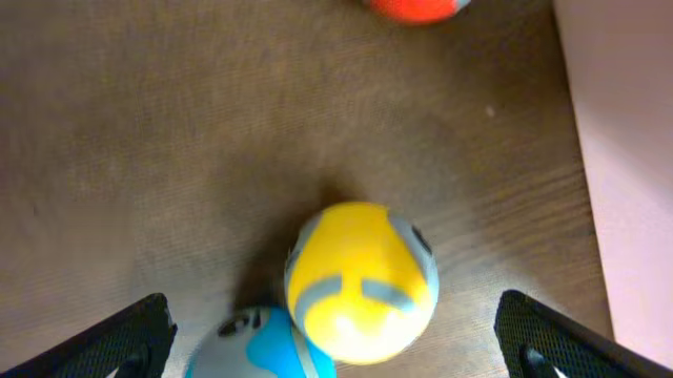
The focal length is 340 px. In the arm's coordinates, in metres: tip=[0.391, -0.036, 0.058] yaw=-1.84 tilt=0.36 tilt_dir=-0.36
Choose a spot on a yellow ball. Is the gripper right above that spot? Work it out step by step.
Yellow ball: at (361, 269)
Going straight down, the gripper lands at: (333, 288)
Error right in the image ≈ 0.009 m
Error up in the image ≈ 0.006 m
Image right, in the arm's axes = (cos(yaw), sin(yaw)) = (cos(-1.84), sin(-1.84)) = (-0.266, -0.964)
Image up, in the arm's axes = (-sin(yaw), cos(yaw)) = (0.964, -0.266)
Move = error right × image right + error up × image up = 0.009 × (-0.266, -0.964) + 0.006 × (0.964, -0.266) = (0.003, -0.010) m
Target = tip + move = (0.391, -0.036) + (0.003, -0.010) = (0.394, -0.046) m
Length of the move = √(0.003² + (-0.010)²) = 0.010 m
Lined up (within 0.02 m)? 0.010 < 0.02, so yes
